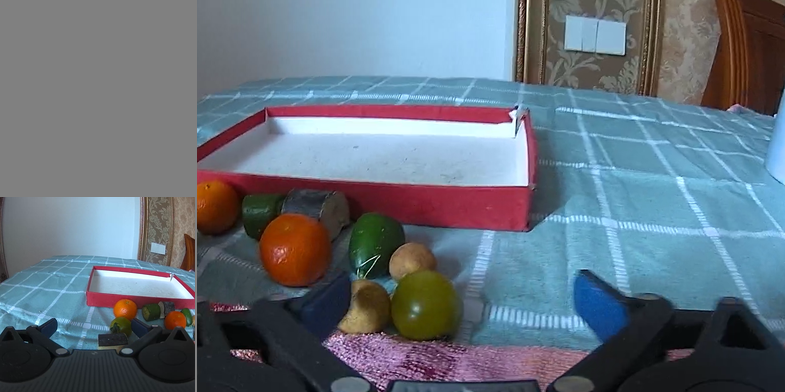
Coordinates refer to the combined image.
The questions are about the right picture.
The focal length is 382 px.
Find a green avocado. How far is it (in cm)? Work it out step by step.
Location: (376, 237)
Opposite edges: (349, 242), (395, 251)
Size in the image = sqrt((395 - 349)**2 + (251 - 242)**2) = 47 px
True size ~ 2.7 cm
Depth = focal length * true size / size in the image = 382 * 2.7 / 47 = 21.9 cm
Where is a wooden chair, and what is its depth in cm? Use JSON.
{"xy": [747, 43], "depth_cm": 84.6}
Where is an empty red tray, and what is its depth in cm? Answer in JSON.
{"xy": [365, 199], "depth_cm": 25.4}
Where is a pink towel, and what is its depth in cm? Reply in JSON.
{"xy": [467, 359], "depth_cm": 14.8}
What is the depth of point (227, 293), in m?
0.189
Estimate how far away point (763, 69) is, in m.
0.877
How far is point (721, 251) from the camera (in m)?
0.233
